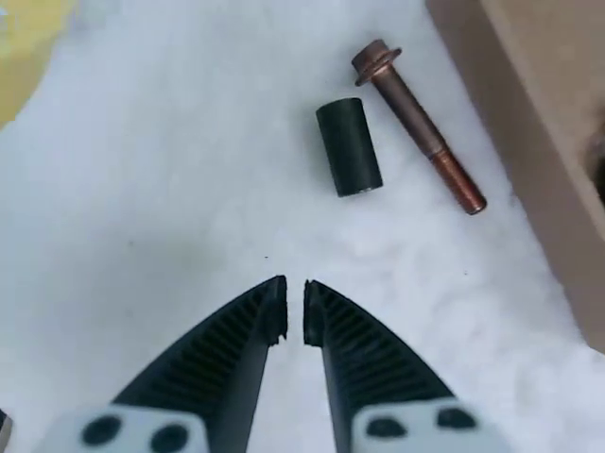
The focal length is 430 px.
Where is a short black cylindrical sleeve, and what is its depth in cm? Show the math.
Location: (349, 147)
Edge pixels: (337, 100), (360, 191)
Apparent span = √((360 - 337)² + (191 - 100)²) = 94 px
Actual span ≈ 3.5 cm
Depth = focal length × actual span / apparent span = 430 × 3.5 / 94 = 16.0 cm
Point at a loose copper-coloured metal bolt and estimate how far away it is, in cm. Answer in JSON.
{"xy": [424, 132], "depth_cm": 16.7}
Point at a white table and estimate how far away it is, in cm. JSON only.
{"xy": [143, 189], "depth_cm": 17.0}
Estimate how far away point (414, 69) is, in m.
0.169
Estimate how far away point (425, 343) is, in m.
0.173
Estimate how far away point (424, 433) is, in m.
0.074
